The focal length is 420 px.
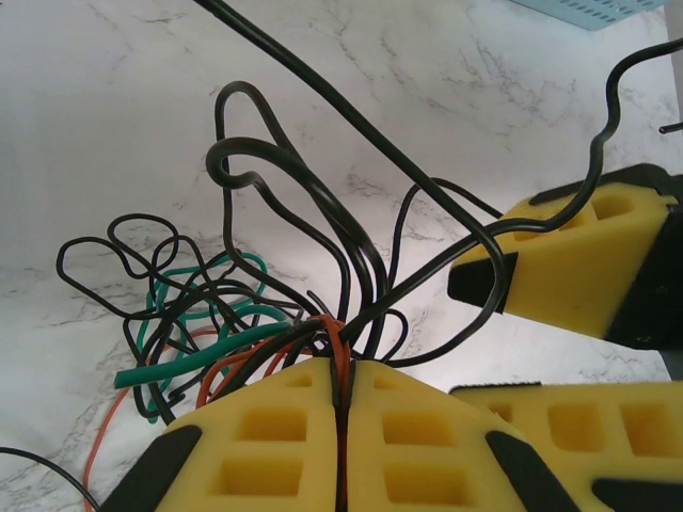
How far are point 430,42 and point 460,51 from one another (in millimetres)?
32

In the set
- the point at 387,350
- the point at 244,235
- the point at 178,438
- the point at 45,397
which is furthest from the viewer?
the point at 387,350

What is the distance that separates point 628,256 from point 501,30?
304 millimetres

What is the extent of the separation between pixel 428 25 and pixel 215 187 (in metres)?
0.208

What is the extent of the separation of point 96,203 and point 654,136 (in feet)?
1.972

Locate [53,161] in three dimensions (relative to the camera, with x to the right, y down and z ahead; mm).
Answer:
(-119, -39, 172)

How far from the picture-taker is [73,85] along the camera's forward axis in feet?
0.583

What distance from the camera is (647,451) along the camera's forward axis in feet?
0.265

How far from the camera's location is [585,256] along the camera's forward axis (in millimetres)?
122

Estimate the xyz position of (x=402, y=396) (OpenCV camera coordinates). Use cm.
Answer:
(1.1, 2.5, 7.4)

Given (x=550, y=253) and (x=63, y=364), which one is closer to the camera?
(x=550, y=253)

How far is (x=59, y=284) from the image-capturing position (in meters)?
0.169

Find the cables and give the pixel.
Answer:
(213, 309)

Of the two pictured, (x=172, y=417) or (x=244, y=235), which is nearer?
(x=172, y=417)

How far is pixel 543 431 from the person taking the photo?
0.286 feet

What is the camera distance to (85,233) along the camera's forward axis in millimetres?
176

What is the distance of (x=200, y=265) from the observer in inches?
7.82

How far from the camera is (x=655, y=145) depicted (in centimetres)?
50.3
